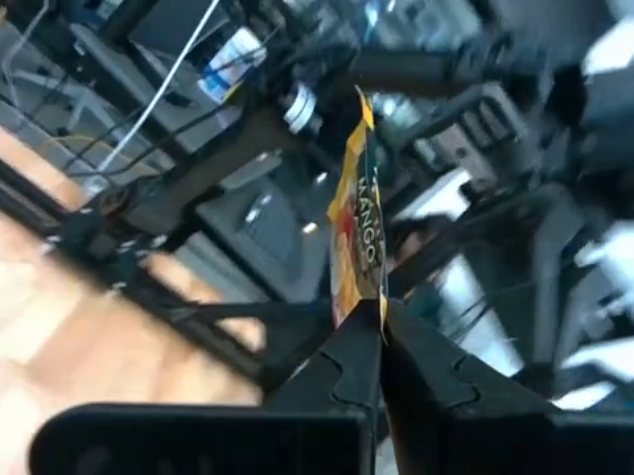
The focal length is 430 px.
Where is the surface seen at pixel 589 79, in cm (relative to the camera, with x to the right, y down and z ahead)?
(17.2, -10.0, 26.6)

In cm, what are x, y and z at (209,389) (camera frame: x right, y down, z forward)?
(-16.6, 23.6, 65.9)

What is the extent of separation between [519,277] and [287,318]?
0.516m

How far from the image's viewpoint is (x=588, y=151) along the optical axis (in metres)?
0.238

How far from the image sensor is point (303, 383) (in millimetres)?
63

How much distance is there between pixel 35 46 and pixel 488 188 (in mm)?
3272

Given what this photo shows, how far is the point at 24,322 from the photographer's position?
19.56 inches

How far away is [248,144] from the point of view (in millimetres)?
503

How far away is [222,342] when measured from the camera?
29.19 inches

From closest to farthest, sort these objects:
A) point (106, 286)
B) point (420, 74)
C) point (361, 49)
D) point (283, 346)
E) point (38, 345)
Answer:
point (420, 74) → point (361, 49) → point (38, 345) → point (106, 286) → point (283, 346)

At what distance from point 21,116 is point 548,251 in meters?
2.529

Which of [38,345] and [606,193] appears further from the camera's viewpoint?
[38,345]

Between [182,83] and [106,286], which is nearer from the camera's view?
[106,286]

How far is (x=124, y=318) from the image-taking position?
626 mm

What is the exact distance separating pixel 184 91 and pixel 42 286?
25.27 inches

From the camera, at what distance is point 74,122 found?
2.447 meters

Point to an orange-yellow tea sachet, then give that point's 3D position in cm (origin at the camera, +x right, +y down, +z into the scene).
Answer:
(358, 217), at (1.1, -0.5, 11.4)

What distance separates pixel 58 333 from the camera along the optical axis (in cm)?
52.4
